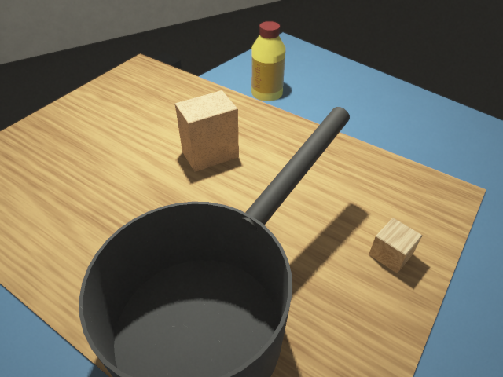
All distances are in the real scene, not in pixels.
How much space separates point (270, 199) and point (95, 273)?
6.62 inches

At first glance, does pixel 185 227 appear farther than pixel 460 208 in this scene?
No

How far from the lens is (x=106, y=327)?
0.367 metres

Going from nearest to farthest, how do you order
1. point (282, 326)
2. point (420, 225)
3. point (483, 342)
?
point (282, 326) → point (483, 342) → point (420, 225)

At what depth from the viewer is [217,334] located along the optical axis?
1.283 feet

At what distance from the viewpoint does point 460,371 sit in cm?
37.4

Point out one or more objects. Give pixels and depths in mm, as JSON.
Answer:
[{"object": "box", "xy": [208, 129], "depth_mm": 515}, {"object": "bottle", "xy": [268, 63], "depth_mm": 625}]

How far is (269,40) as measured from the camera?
610mm

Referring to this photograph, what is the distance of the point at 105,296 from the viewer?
0.368 metres

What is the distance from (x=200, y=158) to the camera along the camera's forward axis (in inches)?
21.30

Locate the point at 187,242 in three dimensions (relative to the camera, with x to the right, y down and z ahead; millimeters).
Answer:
(-67, 56, 426)

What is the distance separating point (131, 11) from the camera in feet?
8.907

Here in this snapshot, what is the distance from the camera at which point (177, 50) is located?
8.713 ft

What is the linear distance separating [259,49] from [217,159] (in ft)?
0.631

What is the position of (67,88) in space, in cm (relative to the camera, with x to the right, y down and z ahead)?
(-106.3, -57.8, 233.8)

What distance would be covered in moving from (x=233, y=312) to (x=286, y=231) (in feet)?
0.400

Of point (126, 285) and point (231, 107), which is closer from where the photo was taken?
point (126, 285)

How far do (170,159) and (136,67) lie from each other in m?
0.270
